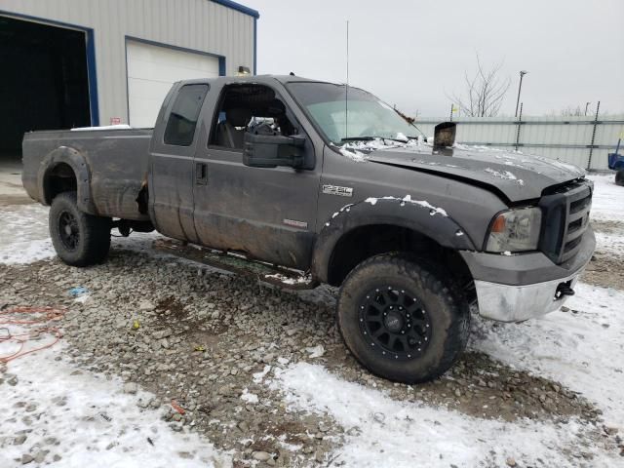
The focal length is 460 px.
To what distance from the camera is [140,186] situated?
14.5 ft

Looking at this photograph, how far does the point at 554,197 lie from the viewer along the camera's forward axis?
8.64 ft

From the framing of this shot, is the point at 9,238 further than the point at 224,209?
Yes

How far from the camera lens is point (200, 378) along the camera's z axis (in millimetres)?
3006

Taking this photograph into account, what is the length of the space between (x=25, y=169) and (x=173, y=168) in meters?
2.53

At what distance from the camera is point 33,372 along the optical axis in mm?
2992

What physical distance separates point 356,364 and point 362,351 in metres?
0.23

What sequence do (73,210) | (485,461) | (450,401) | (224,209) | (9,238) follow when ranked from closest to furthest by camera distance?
(485,461), (450,401), (224,209), (73,210), (9,238)

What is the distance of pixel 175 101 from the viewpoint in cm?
423

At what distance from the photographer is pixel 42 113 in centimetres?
2350

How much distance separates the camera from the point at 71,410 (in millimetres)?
2611

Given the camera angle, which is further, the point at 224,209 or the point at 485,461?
the point at 224,209

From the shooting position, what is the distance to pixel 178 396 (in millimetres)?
2807

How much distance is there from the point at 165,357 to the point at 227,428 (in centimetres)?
97

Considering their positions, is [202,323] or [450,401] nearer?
[450,401]

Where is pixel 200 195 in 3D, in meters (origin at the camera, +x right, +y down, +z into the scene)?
(-0.95, -0.33, 3.91)

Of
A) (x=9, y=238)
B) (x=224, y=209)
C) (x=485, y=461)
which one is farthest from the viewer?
(x=9, y=238)

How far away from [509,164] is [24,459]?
309 centimetres

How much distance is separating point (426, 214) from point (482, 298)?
1.86 feet

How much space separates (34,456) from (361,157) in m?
2.46

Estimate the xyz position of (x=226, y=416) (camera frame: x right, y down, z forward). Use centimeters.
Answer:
(-49, 104, 262)

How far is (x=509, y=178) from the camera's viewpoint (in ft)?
8.65

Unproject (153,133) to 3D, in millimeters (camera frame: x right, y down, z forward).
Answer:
(-1481, -943, 4297)
